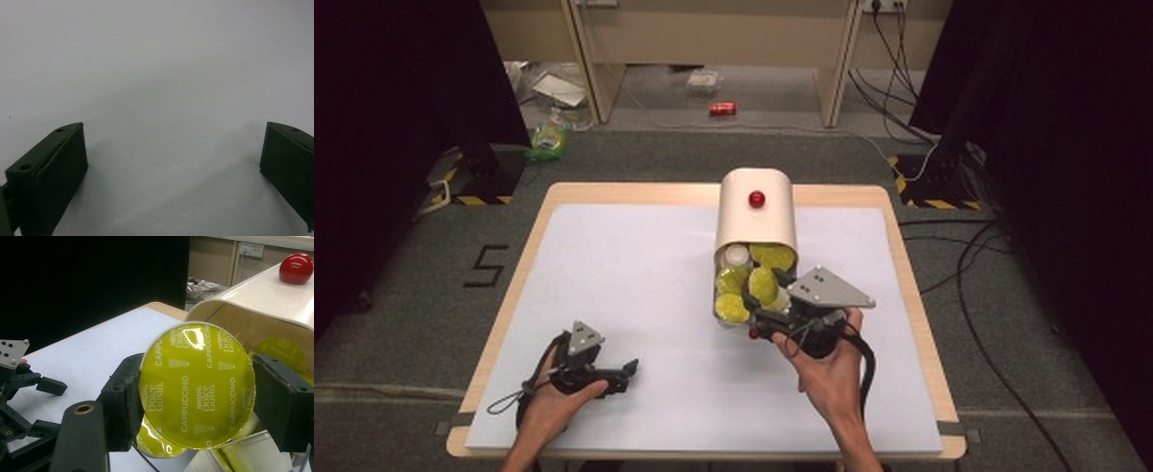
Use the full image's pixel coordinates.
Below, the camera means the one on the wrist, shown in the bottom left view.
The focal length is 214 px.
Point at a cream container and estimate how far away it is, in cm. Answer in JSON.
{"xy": [285, 310], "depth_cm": 13.9}
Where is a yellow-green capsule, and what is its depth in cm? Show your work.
Location: (197, 383)
Opposite edges: (197, 321), (197, 448)
Apparent size = 448 − 321 = 127 px
True size ≈ 5.2 cm
Depth = focal length × true size / apparent size = 214 × 5.2 / 127 = 8.8 cm
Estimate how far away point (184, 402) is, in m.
0.087
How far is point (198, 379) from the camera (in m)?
0.087
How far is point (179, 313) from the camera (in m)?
0.617
